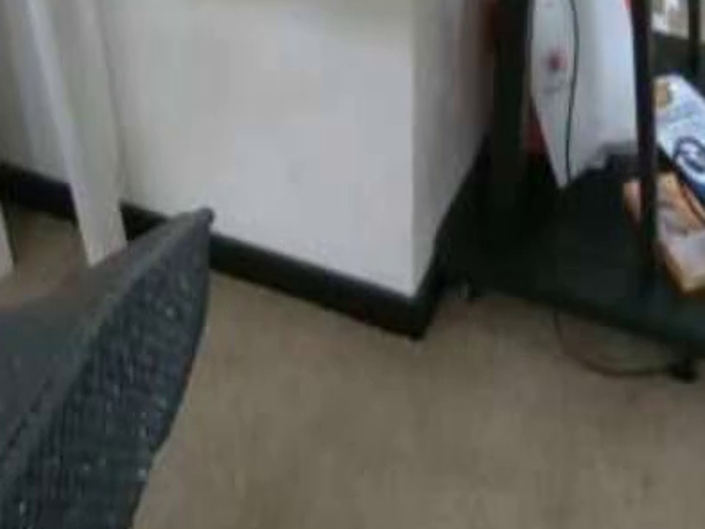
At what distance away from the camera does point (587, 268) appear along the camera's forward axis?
1.189 meters

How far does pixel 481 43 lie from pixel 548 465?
459 mm

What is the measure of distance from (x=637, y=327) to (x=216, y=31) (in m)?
0.626

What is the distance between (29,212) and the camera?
57.17 inches

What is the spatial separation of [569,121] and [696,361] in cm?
31.2

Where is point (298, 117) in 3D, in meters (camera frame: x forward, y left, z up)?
(1.149, 0.064, 0.143)

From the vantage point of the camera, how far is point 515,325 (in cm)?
122.5

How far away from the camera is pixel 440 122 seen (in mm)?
1151

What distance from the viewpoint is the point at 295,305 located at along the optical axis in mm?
1273

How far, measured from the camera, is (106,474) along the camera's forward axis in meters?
0.098

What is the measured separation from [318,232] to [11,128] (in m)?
0.504

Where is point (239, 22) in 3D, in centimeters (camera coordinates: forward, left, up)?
(112.1, 13.7, 22.9)

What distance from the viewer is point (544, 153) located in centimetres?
129.6

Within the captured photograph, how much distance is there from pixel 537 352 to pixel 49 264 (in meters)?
0.727

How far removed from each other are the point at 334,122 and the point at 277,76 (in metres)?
0.085

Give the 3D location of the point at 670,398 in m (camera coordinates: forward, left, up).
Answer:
(1.125, -0.427, -0.138)

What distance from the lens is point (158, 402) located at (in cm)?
10.9

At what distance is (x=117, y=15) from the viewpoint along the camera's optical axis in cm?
120.5
